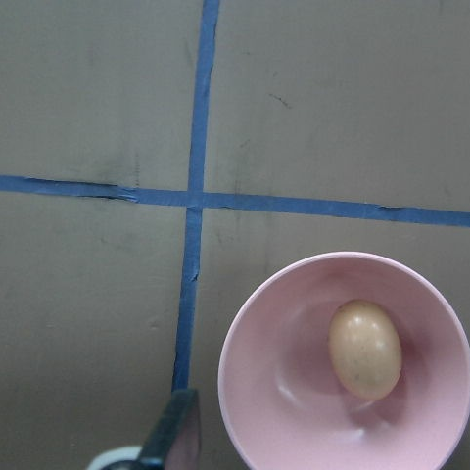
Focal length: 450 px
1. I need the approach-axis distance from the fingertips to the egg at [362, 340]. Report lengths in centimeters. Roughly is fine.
Roughly 10 centimeters
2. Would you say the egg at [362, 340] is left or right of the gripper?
Right
